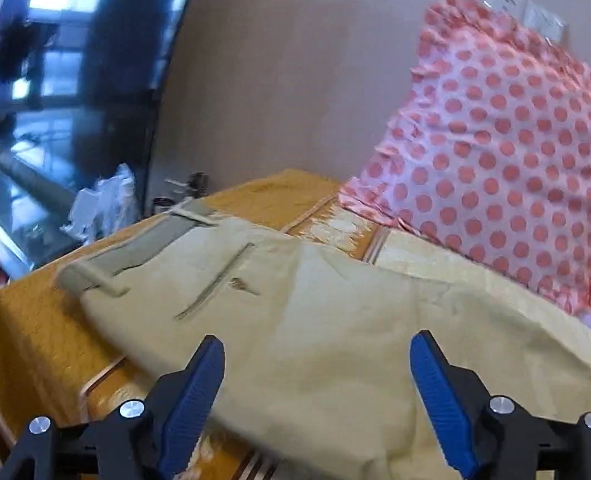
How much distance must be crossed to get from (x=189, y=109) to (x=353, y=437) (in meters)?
0.811

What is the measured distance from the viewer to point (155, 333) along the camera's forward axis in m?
0.189

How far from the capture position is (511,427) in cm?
5.7

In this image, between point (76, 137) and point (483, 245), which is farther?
point (76, 137)

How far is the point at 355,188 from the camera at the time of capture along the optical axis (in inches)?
23.55

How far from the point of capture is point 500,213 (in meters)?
0.462

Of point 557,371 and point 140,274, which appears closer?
point 140,274

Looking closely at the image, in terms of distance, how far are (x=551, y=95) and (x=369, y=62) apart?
35.2cm

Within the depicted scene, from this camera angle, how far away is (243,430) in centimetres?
15.4

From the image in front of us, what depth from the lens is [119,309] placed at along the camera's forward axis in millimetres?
193

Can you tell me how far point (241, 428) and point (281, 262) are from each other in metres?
0.175

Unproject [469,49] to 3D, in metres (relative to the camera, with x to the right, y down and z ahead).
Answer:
(0.294, -0.337, 0.476)

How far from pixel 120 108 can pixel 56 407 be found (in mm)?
635

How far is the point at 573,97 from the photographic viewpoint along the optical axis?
41.1 cm

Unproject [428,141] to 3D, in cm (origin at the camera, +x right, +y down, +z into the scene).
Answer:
(21.0, -15.9, 50.5)

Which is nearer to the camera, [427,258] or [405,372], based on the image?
[405,372]

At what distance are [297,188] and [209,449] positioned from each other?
0.459 m

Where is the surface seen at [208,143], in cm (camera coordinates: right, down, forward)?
(-21.0, -23.1, 78.7)

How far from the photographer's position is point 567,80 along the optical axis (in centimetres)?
41.8

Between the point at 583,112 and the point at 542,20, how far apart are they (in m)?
0.208

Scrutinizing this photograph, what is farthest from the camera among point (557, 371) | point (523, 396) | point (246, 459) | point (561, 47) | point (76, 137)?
point (76, 137)

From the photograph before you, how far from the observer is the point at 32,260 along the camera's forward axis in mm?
632

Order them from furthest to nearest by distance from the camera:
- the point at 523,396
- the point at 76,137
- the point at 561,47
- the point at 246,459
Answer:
1. the point at 76,137
2. the point at 561,47
3. the point at 523,396
4. the point at 246,459
